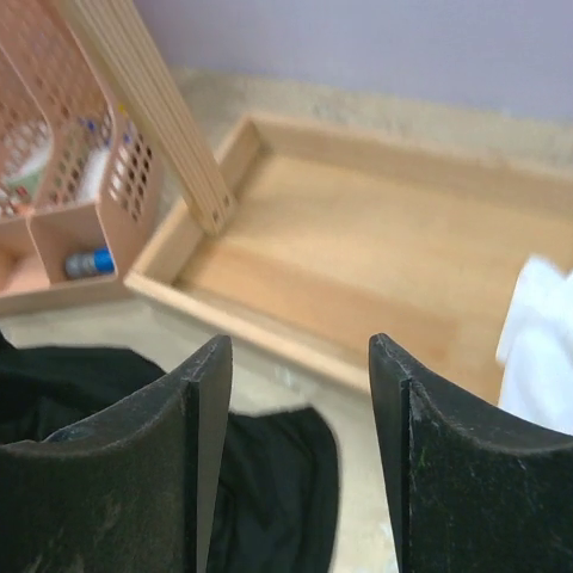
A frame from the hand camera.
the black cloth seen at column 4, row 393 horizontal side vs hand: left
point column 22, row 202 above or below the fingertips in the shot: above
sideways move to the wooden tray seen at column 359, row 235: 5.7 cm right
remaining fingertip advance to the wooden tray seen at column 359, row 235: 24.8 cm
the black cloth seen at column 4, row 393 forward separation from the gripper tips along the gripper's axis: 6.7 cm
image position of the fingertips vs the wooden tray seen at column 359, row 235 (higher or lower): lower
